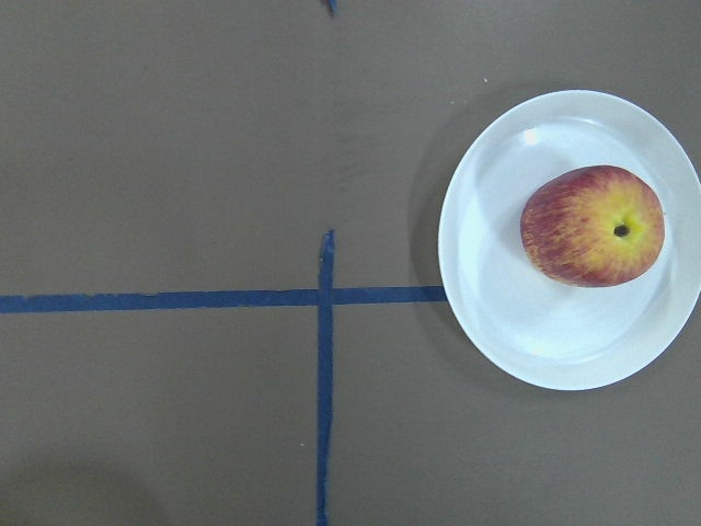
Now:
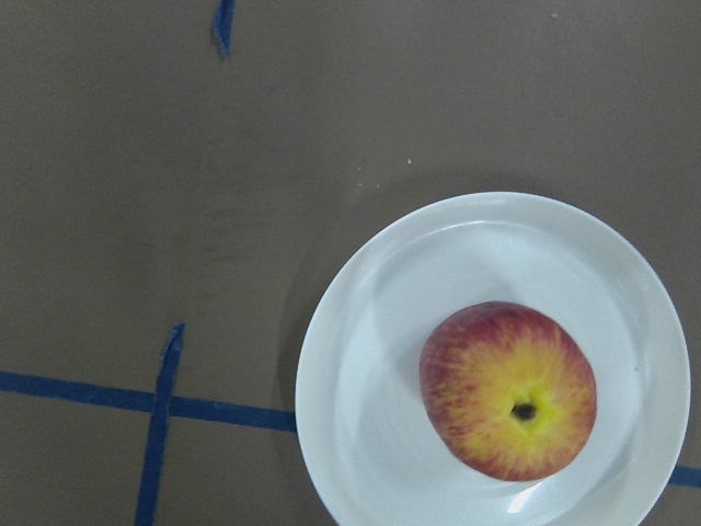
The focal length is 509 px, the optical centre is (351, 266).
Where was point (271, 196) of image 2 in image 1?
[385, 120]
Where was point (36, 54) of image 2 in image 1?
[179, 24]
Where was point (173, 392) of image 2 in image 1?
[333, 286]
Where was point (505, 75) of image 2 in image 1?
[544, 6]
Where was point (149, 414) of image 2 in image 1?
[317, 306]
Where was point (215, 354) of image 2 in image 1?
[361, 250]
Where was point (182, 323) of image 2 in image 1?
[332, 230]
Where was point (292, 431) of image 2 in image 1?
[430, 299]
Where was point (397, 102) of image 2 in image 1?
[469, 35]
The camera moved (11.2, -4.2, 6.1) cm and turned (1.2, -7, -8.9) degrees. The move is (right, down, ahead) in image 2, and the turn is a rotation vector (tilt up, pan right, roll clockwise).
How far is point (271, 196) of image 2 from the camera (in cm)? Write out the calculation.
Match in image 1: (385, 120)
Lens distortion: small
Without the rotation = (385, 120) rotated by (-1.2, 7, 8.9) degrees = (470, 141)
Disparity in x = 470 - 271 = 199 px
Pixels from centre = 470 - 351 = 119 px
Depth = (focal length · move right - pixels from centre · move ahead) / disparity = (509 · 11.2 - 119 · 6.1) / 199 = (5700.8 - 725.9) / 199 = 4974.9 / 199 = 25.0 cm
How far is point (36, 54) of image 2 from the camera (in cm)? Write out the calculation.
Match in image 1: (179, 24)
Lens distortion: small
Without the rotation = (179, 24) rotated by (-1.2, 7, 8.9) degrees = (284, 25)
Disparity in x = 284 - 36 = 248 px
Pixels from centre = 284 - 351 = -67 px
Depth = (focal length · move right - pixels from centre · move ahead) / disparity = (509 · 11.2 - (-67) · 6.1) / 248 = (5700.8 - (-408.7)) / 248 = 6109.5 / 248 = 24.6 cm
